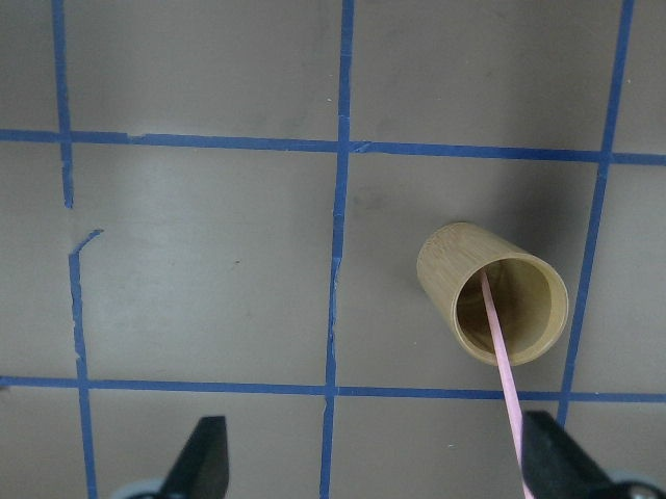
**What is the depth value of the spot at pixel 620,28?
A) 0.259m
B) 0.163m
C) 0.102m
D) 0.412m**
D) 0.412m

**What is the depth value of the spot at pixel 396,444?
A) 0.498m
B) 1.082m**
A) 0.498m

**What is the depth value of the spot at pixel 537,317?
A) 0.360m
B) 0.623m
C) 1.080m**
A) 0.360m

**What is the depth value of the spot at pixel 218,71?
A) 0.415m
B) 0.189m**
A) 0.415m

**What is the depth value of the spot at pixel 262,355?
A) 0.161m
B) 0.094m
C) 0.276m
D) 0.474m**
D) 0.474m

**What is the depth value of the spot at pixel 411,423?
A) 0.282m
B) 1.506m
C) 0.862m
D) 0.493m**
D) 0.493m

